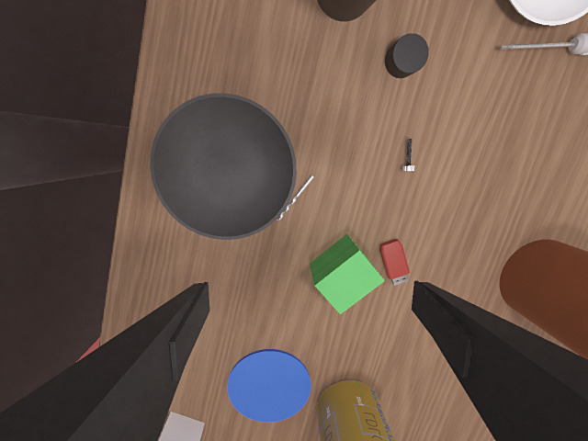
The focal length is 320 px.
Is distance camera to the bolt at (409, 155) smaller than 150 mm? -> no
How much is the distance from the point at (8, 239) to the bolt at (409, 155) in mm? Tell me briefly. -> About 766 mm.
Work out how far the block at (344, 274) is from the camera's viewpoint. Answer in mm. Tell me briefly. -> I'd say 277 mm.
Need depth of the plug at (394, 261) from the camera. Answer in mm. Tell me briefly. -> Maybe 323 mm.
